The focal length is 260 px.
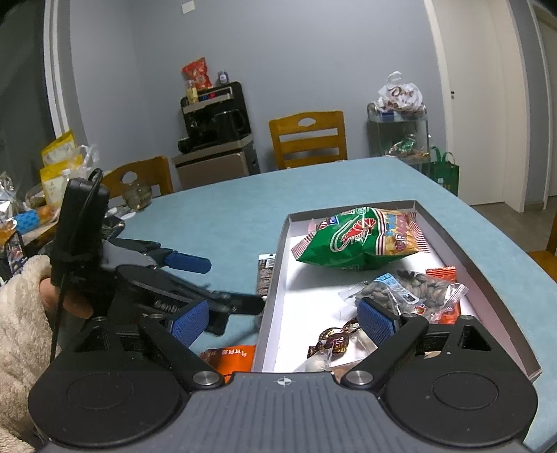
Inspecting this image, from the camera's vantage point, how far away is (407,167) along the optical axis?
60.8 cm

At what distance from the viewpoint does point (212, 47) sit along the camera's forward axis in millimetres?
1269

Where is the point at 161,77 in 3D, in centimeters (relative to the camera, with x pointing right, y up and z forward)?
(-83.2, 108.8, 135.9)

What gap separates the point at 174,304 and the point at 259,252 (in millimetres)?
210

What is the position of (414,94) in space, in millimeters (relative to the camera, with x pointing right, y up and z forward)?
(721, 790, 1139)

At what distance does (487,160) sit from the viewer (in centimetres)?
155.0

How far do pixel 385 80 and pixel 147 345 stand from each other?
173.6 centimetres

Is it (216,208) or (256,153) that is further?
(256,153)

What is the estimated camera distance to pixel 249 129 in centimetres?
148.4

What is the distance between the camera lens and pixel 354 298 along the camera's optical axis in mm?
244

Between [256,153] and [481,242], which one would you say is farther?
[256,153]

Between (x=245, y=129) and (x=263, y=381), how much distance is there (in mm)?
1582

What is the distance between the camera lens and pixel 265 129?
152.8 cm

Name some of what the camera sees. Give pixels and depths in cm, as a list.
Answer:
- orange packet [232, 357]: 18.5 cm
- grey tray [275, 279]: 25.4 cm
- green shrimp-cracker bag [359, 240]: 24.9 cm
- coffee machine [216, 118]: 135.7 cm

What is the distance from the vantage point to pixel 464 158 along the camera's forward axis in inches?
61.41

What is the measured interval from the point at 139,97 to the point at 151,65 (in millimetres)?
244

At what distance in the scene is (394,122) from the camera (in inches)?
53.29

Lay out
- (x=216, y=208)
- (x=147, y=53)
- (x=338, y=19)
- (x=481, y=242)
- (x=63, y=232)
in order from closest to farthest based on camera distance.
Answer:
(x=63, y=232) < (x=481, y=242) < (x=216, y=208) < (x=338, y=19) < (x=147, y=53)
